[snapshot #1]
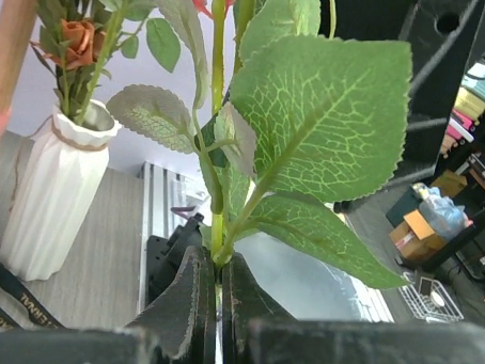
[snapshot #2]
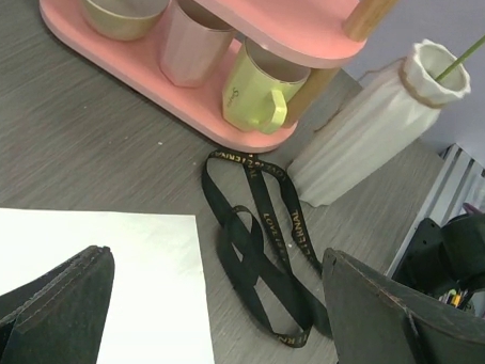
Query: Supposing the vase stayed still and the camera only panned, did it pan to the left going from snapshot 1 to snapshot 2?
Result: yes
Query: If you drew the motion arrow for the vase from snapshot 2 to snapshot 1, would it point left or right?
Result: left
